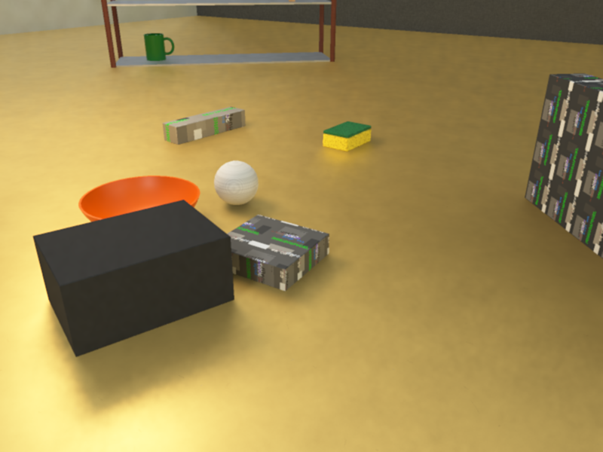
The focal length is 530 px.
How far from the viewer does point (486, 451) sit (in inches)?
15.96

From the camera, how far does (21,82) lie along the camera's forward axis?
1.659 meters

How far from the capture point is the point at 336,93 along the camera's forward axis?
1533 mm

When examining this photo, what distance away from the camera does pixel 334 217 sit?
780mm

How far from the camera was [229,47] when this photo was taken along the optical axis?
2354 mm

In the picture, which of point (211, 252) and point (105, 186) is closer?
point (211, 252)

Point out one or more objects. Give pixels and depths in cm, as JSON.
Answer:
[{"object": "box", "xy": [276, 251], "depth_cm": 62.6}, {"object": "ball", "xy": [236, 182], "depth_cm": 77.8}, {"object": "sponge", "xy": [347, 135], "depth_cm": 103.7}]

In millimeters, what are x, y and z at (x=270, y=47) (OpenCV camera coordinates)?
(-136, -797, 2378)

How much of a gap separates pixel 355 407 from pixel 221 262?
205 mm

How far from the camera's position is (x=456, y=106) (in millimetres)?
1390

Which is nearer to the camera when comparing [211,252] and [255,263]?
[211,252]

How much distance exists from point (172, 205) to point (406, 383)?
0.329 meters

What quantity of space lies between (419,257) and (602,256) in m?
0.229

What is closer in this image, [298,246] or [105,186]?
[298,246]

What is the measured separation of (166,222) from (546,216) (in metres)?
0.545

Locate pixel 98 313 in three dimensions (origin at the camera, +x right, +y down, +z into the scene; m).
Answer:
(-0.189, 0.081, 0.497)

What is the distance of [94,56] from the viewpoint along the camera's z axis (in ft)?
7.004

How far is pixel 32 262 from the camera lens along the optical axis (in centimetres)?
66.0
